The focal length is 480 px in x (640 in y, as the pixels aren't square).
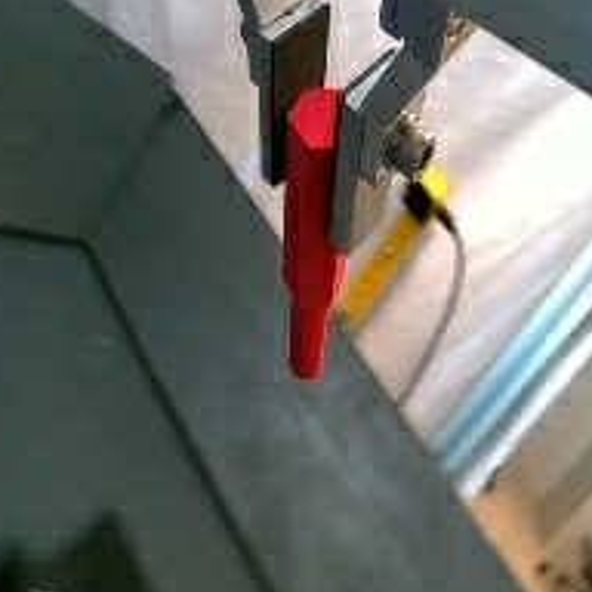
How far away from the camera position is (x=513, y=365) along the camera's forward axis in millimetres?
530

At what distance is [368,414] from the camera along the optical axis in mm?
535

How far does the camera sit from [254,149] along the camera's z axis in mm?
678

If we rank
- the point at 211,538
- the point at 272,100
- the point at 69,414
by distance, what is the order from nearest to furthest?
the point at 272,100
the point at 69,414
the point at 211,538

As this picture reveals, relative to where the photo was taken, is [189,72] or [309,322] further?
[189,72]

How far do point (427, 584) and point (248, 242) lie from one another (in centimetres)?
34.7

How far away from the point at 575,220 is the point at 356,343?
0.847 feet

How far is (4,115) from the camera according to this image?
47.3 cm

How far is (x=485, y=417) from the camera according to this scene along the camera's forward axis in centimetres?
53.8

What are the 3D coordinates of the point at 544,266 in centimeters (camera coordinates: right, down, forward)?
(27.4, -2.4, 53.4)

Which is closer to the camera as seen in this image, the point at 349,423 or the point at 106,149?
the point at 349,423

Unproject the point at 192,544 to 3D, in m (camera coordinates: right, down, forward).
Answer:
(-0.091, 0.165, 0.427)

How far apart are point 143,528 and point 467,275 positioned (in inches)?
15.91

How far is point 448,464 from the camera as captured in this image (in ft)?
1.813

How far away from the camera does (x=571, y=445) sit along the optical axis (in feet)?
10.590

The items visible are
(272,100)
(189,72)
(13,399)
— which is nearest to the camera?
(272,100)

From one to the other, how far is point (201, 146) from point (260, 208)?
10.9 cm

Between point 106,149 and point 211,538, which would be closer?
point 211,538

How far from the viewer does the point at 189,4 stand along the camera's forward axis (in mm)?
735

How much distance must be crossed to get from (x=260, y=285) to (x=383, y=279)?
0.154 meters

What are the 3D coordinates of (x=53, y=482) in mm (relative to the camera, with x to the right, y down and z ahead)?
(-185, 107, 365)

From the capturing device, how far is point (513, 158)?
551mm
